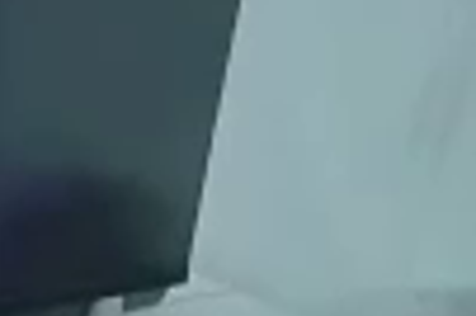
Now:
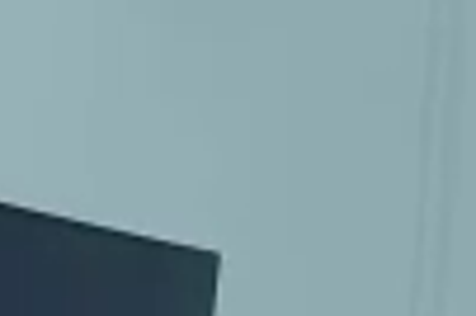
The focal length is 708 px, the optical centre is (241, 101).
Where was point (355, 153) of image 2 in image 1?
out of view
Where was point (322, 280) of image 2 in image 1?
out of view
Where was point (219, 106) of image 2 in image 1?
out of view
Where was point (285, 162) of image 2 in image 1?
out of view
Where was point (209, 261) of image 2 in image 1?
out of view
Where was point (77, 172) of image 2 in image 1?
out of view
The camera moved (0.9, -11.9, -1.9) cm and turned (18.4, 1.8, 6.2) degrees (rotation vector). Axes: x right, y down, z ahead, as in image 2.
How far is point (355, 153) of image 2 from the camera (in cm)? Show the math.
In image 1: out of view, so can't triangulate
Depth ~ 109.5 cm
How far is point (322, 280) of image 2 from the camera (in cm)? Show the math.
In image 1: out of view, so can't triangulate
Depth ~ 106.5 cm
